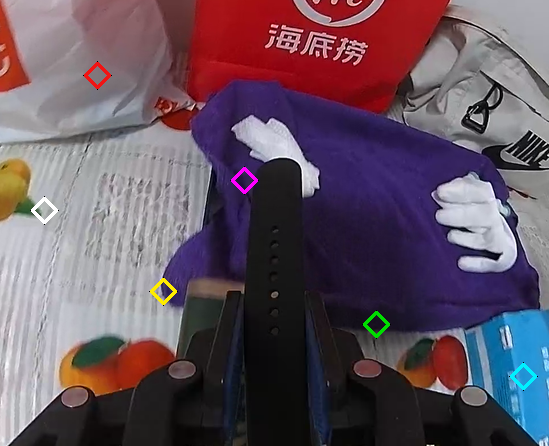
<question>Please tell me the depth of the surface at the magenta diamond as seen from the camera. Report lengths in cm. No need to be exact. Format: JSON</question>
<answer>{"value_cm": 29}</answer>
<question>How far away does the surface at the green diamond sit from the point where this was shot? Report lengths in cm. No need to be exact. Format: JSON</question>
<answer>{"value_cm": 25}</answer>
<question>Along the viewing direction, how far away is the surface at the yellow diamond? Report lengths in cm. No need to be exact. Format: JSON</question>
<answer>{"value_cm": 23}</answer>
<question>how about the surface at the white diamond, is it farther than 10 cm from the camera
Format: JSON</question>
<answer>{"value": true}</answer>
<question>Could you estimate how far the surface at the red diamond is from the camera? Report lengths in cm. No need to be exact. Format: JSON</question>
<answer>{"value_cm": 22}</answer>
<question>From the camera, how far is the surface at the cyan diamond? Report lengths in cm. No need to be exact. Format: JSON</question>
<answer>{"value_cm": 21}</answer>
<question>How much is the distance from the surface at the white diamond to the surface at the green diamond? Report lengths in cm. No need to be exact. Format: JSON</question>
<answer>{"value_cm": 27}</answer>
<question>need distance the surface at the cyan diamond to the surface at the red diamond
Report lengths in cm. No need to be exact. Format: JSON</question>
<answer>{"value_cm": 40}</answer>
